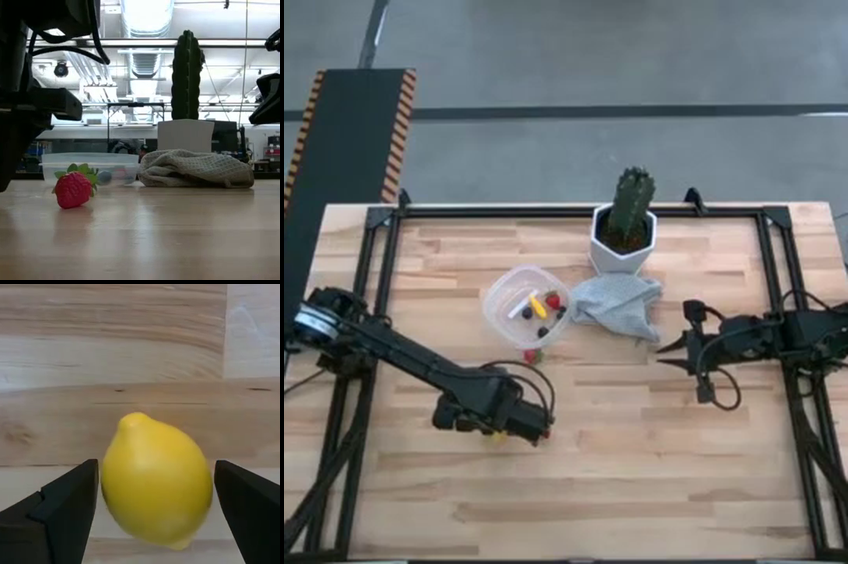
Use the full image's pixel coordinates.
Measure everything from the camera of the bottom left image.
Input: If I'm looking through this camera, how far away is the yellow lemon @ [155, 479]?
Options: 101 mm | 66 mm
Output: 101 mm
